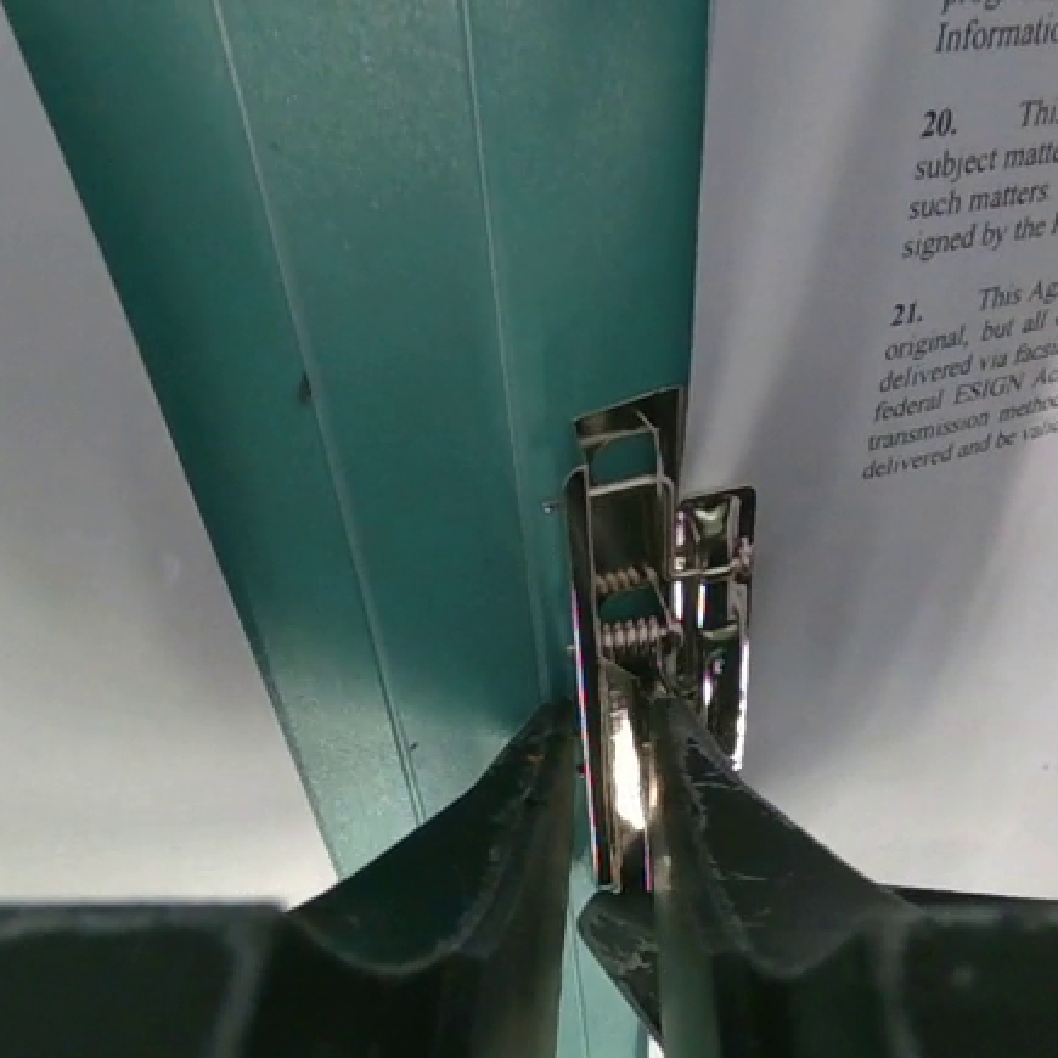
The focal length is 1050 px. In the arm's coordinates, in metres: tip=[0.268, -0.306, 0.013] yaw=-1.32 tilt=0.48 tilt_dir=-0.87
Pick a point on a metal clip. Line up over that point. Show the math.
Metal clip: pixel (662, 546)
Going straight down, the gripper lands at: (599, 710)
Error right in the image ≈ 0.009 m
Error up in the image ≈ 0.028 m
Image right, in the arm's axes = (cos(yaw), sin(yaw)) = (cos(-1.32), sin(-1.32)) = (0.248, -0.969)
Image up, in the arm's axes = (-sin(yaw), cos(yaw)) = (0.969, 0.248)
Move = error right × image right + error up × image up = 0.009 × (0.248, -0.969) + 0.028 × (0.969, 0.248) = (0.029, -0.002) m
New position = tip + move = (0.268, -0.306) + (0.029, -0.002) = (0.297, -0.308) m
Distance to move = √(0.029² + (-0.002)²) = 0.029 m
Lined up before moving (within 0.02 m)? 0.029 ≥ 0.02, so no
